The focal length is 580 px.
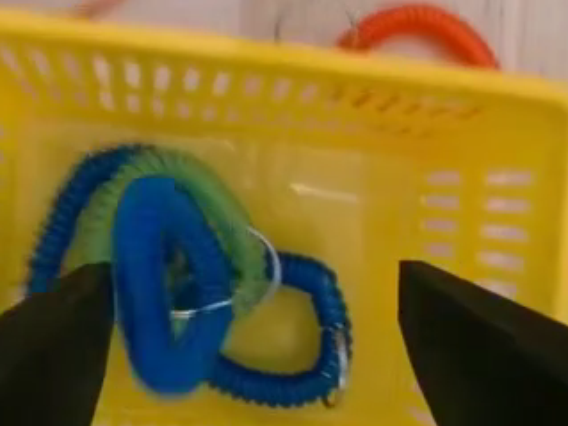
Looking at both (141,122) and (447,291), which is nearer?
(447,291)

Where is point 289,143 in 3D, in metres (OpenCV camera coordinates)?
(0.001, -0.022, 0.179)

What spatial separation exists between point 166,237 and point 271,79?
0.044 meters

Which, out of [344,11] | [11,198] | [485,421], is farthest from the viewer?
[344,11]

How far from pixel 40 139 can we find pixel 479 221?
12.7cm

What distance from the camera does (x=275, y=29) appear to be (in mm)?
179

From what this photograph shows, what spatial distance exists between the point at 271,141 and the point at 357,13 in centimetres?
5.0

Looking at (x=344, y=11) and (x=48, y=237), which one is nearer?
(x=48, y=237)

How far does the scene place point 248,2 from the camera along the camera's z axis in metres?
0.177

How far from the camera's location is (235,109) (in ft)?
0.499

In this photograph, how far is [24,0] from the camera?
0.161m

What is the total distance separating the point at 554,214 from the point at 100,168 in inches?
4.45

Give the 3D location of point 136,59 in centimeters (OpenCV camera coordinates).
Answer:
(-3.3, -3.4, 12.2)

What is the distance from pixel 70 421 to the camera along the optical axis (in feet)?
0.266

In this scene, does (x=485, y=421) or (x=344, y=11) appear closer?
(x=485, y=421)

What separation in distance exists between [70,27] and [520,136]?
4.39 inches

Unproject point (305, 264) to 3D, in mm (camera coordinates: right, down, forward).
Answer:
(5, 15, 172)

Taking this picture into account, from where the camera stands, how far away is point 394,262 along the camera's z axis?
189mm

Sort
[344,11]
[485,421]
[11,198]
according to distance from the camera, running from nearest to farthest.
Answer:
[485,421] → [11,198] → [344,11]

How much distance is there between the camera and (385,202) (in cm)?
18.8

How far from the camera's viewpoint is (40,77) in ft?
0.440

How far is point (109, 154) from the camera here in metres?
0.156

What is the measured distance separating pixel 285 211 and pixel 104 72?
7.3 centimetres
